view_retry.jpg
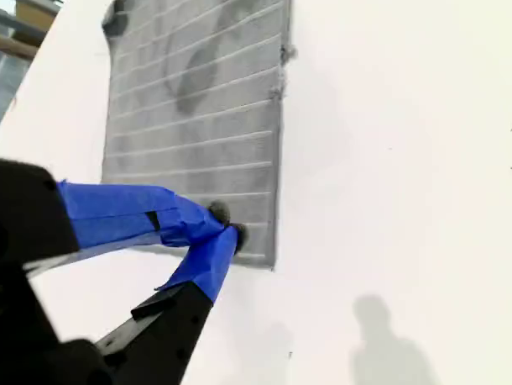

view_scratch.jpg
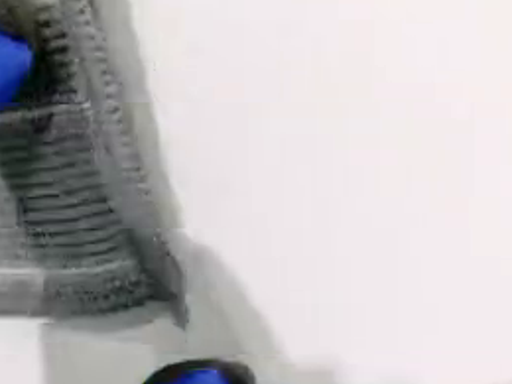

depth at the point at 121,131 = 14 centimeters
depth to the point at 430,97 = 13 centimeters
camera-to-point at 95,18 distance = 14 centimeters
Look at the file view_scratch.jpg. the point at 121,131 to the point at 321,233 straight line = 4 centimeters
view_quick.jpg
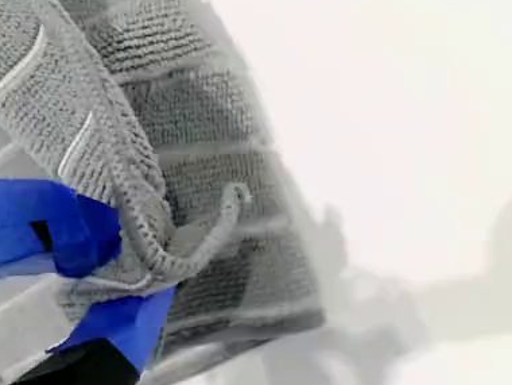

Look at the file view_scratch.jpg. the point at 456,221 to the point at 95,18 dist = 6 centimeters
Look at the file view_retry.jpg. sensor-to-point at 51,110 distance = 56 centimeters
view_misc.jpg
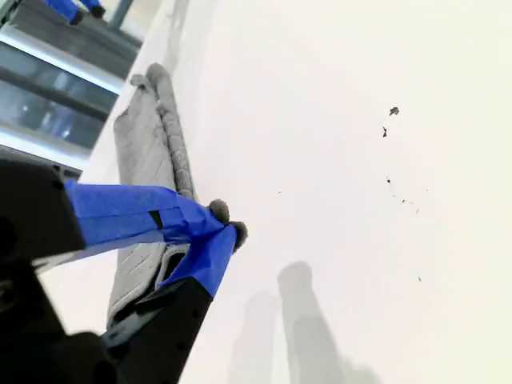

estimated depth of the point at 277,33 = 24 centimeters
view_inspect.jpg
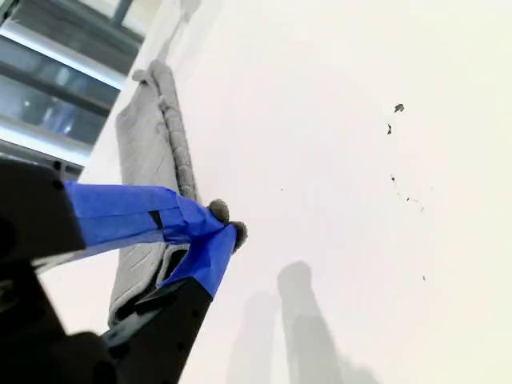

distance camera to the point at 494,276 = 10 centimeters
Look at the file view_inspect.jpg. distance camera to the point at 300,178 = 17 centimeters
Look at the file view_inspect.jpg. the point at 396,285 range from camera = 12 centimeters
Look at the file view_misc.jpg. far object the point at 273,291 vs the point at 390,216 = the point at 273,291
